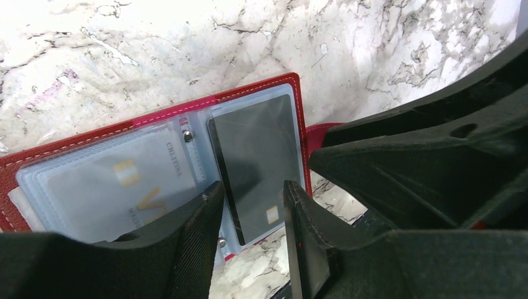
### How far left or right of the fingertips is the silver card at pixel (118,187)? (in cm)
left by 5.7 cm

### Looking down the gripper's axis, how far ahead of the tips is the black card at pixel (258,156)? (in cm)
about 2.0 cm

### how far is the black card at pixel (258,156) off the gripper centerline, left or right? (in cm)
right by 0.3 cm

